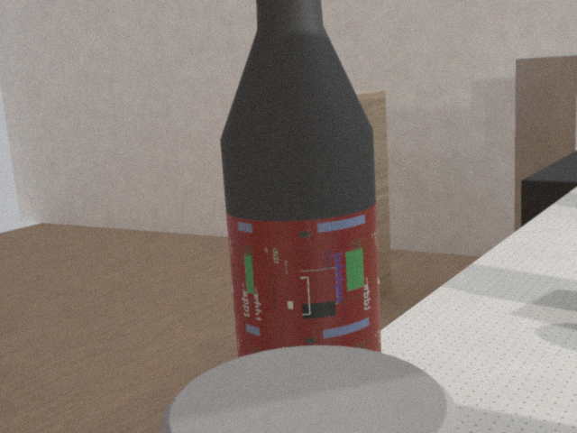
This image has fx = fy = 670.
<question>how far away is the spot at (219, 4) from the camera in this shot
Measure in m. Roughly is fine.</question>
<answer>3.9 metres</answer>
<question>distance camera the spot at (72, 295)
Measure in m. Roughly is fine.</question>
<answer>3.2 metres</answer>
<question>How much distance separates the camera from the spot at (569, 152)? Measure in m. Roughly is fine.</question>
<answer>2.7 metres</answer>
<question>I want to know how far the spot at (75, 135) is from the camera. Measure in m. Roughly is fine.</question>
<answer>4.7 metres</answer>
